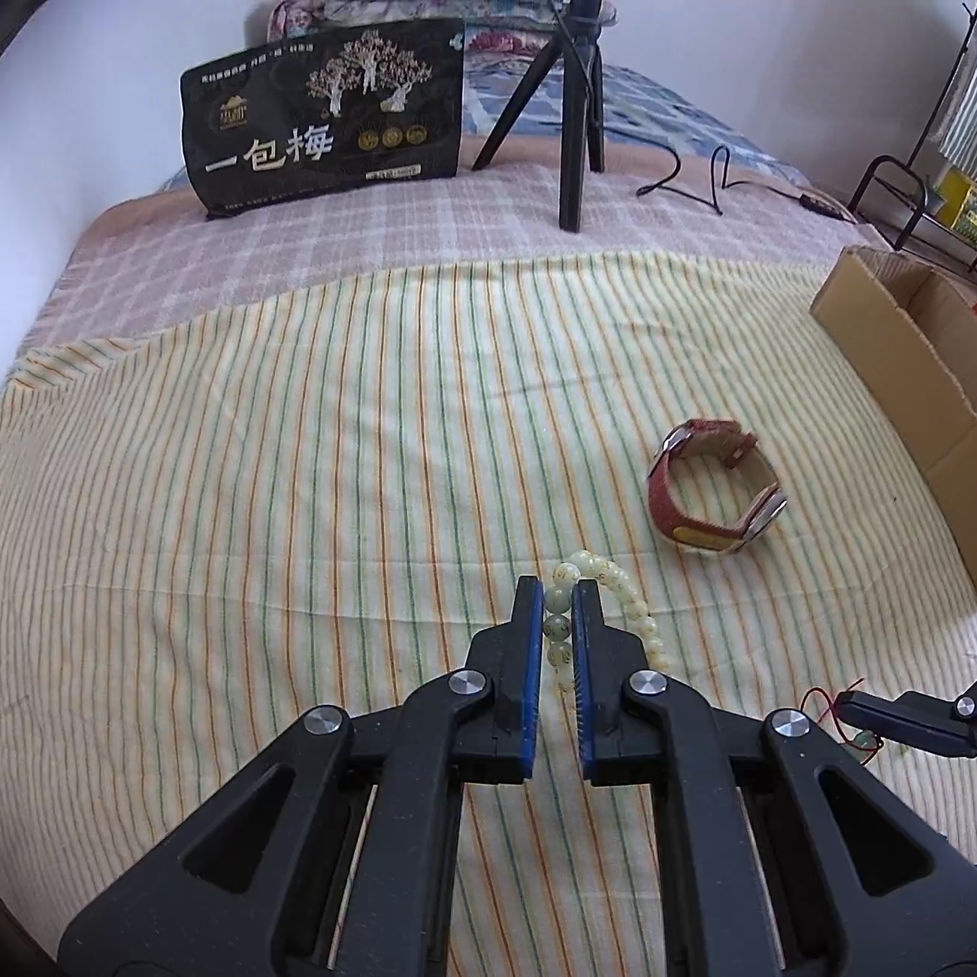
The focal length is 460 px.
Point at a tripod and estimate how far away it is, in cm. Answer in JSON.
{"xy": [582, 134], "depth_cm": 27.0}
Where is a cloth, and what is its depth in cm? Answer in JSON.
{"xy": [232, 520], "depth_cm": 15.1}
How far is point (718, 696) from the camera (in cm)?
14.8
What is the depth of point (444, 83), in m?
0.26
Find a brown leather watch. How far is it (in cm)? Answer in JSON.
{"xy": [721, 439], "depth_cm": 19.4}
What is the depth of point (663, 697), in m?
0.07
